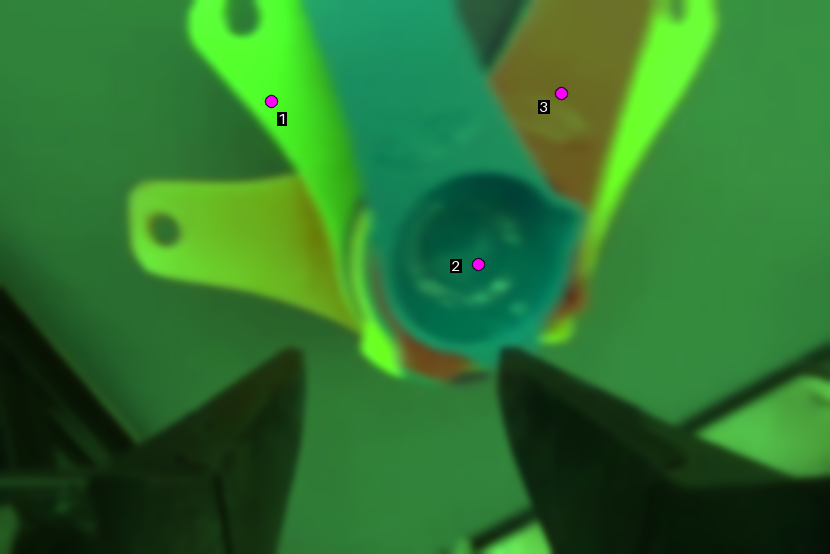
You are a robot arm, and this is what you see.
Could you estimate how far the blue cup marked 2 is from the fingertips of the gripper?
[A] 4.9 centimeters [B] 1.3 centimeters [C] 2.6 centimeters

[A] 4.9 centimeters

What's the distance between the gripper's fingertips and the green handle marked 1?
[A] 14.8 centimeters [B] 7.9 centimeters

[B] 7.9 centimeters

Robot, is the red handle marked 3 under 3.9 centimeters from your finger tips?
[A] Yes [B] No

[B] No

